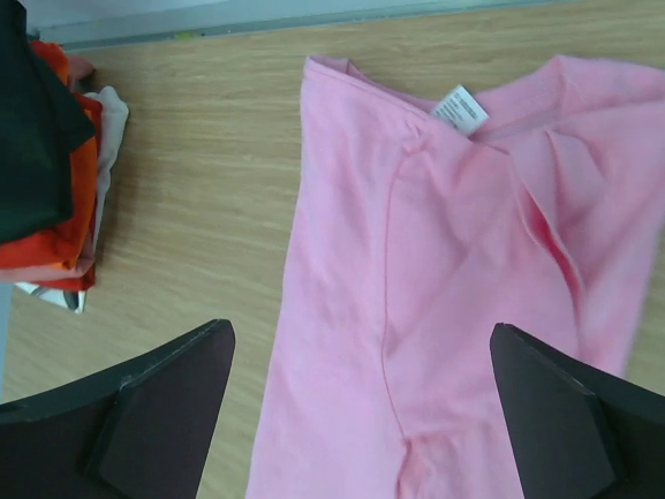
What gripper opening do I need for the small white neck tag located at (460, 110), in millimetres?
I'd estimate 21mm.
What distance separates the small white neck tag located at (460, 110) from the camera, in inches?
It's about 11.0in away.
